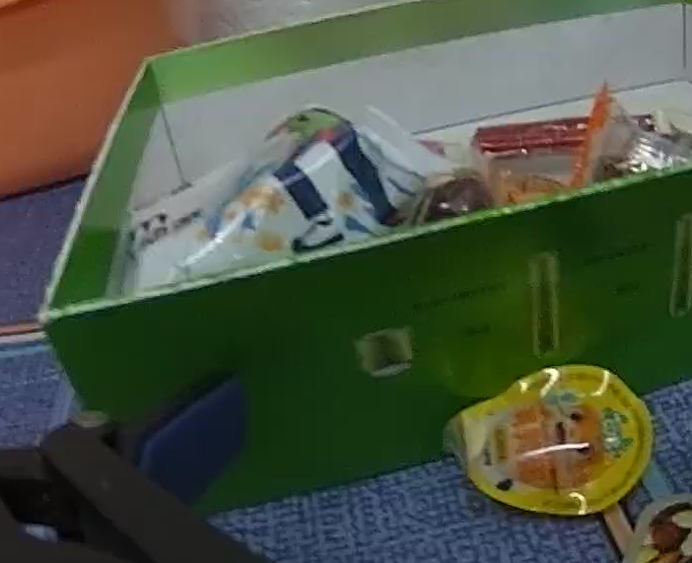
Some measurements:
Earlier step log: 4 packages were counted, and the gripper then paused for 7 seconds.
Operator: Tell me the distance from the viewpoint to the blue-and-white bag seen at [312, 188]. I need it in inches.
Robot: Close to 7.2 inches.
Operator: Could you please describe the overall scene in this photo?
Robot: An open green box with a pale interior holds several packaged items, including a white packet with a colourful print. A yellow-lidded package sits in front of it on a blue patterned surface, with part of another package at the lower right corner. A dark gripper part is visible at the lower left, and something orange is in the upper left background.
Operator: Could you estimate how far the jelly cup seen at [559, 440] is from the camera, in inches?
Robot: Roughly 6.4 inches from the viewpoint.
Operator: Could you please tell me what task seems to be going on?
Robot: It looks like packaged items are being put into or taken out of a box.
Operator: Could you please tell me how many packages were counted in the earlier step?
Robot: In the earlier step, 4 packages were counted.
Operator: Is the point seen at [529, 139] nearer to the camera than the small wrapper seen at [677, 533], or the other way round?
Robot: Going with the small wrapper.
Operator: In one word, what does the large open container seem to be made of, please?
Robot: Cardboard
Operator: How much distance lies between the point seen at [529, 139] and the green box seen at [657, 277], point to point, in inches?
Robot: approx 5.5 inches
